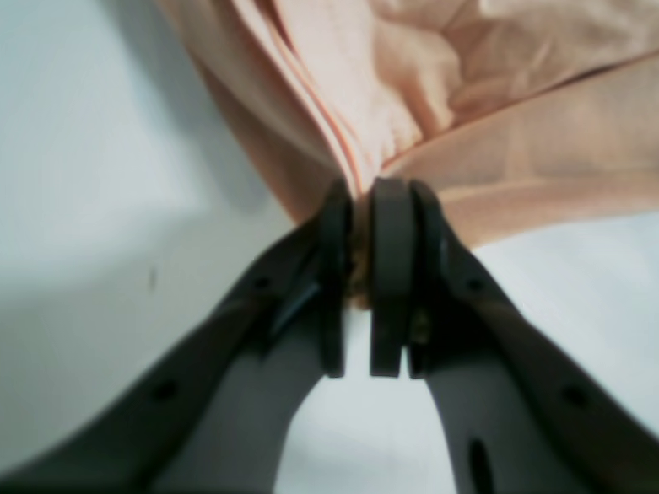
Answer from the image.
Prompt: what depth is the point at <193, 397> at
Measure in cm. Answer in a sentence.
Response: The depth of the point at <193, 397> is 6.2 cm.

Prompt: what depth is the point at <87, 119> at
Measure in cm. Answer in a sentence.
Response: The depth of the point at <87, 119> is 13.0 cm.

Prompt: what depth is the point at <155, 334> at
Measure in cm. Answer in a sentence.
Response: The depth of the point at <155, 334> is 13.0 cm.

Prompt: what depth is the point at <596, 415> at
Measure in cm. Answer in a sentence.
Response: The depth of the point at <596, 415> is 5.6 cm.

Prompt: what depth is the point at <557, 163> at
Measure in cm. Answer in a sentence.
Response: The depth of the point at <557, 163> is 11.1 cm.

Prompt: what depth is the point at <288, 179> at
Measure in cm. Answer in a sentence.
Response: The depth of the point at <288, 179> is 11.8 cm.

